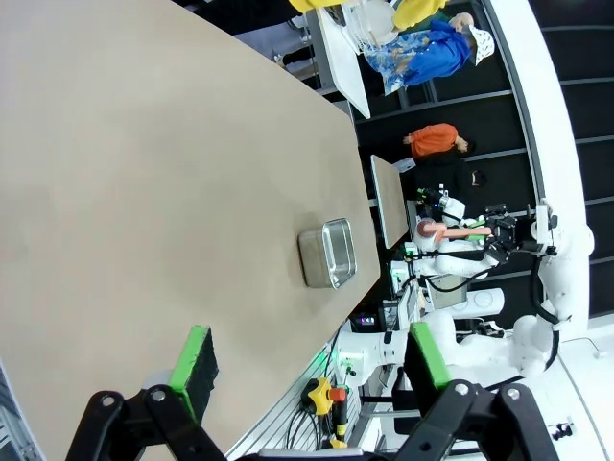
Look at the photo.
Who's farther from the camera here, the spot at pixel x=484, y=87 or the spot at pixel x=214, y=82? Tell me briefly. Answer: The more distant is the spot at pixel x=484, y=87.
Estimate the distance that separates the spot at pixel x=484, y=87 and the spot at pixel x=531, y=119. Tell me briefly. Answer: About 62.3 cm apart.
Are the camera and the spot at pixel x=216, y=108 separated by more than 85 cm? Reply YES or NO. Answer: NO
Is it the case that the spot at pixel x=177, y=313 is closer to the camera than the spot at pixel x=554, y=407? Reply YES or NO. Answer: YES
depth check: the spot at pixel x=399, y=350 beyond the spot at pixel x=531, y=119? Reply YES or NO. Answer: NO
What's the spatial distance between the spot at pixel x=216, y=108 and the spot at pixel x=399, y=350? Tell me briefly. Answer: About 90.4 cm.
